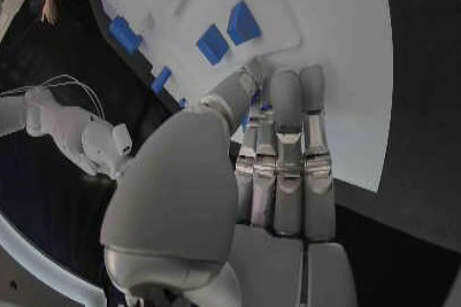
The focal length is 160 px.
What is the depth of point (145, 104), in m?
0.727
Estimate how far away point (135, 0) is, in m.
0.147
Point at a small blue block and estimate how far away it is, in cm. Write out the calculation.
Pixel: (243, 28)
Endpoints: (232, 9), (249, 39)
Size in pixels = sqrt((249 - 232)^2 + (39 - 9)^2) = 34 px
Physical size ≈ 1.8 cm
Distance from the camera = focal length * physical size / size in pixels = 160 * 1.8 / 34 = 8.5 cm
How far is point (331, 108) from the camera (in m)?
0.104
